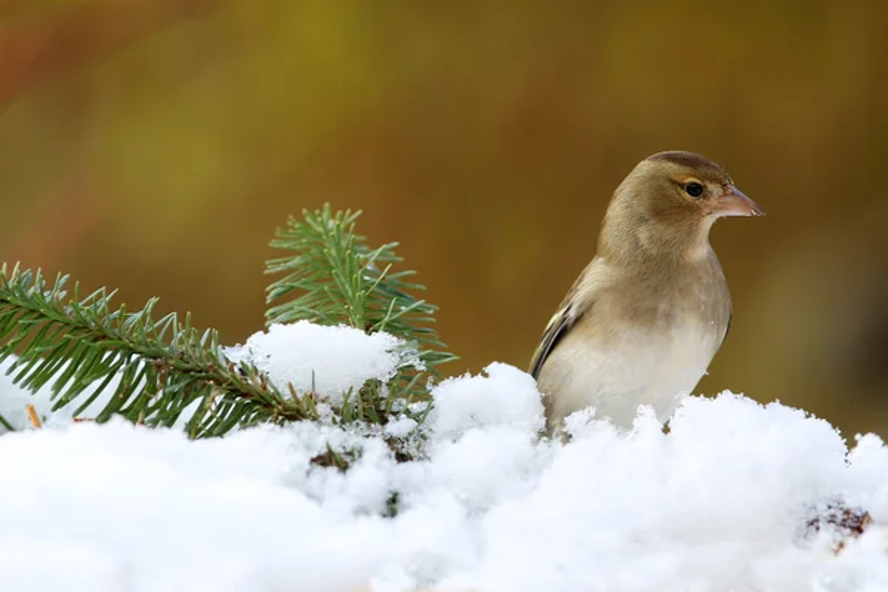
Query: closer to camera: the fir sprig at pixel (x=350, y=283) or the bird at pixel (x=643, y=296)?
Result: The fir sprig.
Query: Say how far the fir sprig at pixel (x=350, y=283) is from the bird at pixel (x=643, y=296).
Result: 9.6 centimeters.
